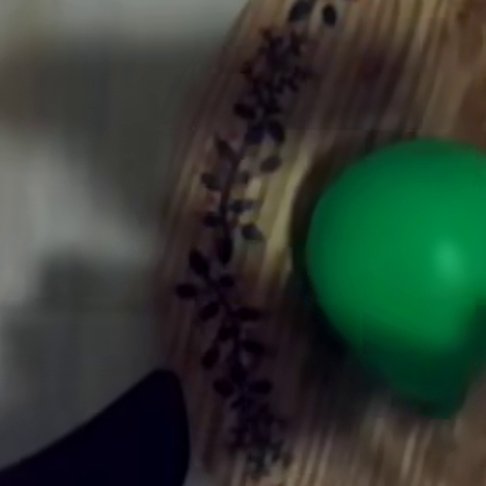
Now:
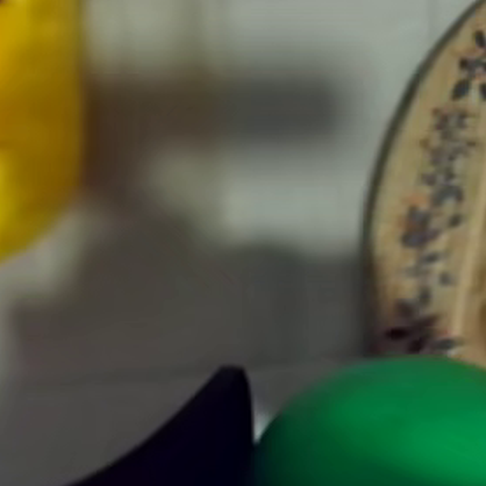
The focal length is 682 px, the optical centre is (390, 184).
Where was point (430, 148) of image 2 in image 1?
[253, 74]
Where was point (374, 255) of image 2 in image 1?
[173, 193]
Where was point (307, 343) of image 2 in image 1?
[98, 292]
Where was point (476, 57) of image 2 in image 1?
out of view
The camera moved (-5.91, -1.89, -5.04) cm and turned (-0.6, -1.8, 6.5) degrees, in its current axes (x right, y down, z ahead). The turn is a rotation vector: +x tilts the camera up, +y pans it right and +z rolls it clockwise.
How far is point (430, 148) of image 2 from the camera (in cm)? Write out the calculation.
In image 1: (253, 74)
Lens distortion: small
Without the rotation = (253, 74) rotated by (0.6, 1.8, -6.5) degrees = (263, 82)
Shift in x = 263 - 430 = -167 px
Pixels from centre = 263 - 390 = -127 px
Depth = (focal length × move right - pixels from centre × move ahead) / shift = (682 × (-5.91) - (-127) × (-5.04)) / (-167) = (-4030.62 - 640.08) / (-167) = -4670.7 / (-167) = 28.0 cm
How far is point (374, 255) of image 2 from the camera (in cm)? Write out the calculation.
In image 1: (173, 193)
Lens distortion: too large to triangulate
Depth by eye ≈ 27.6 cm
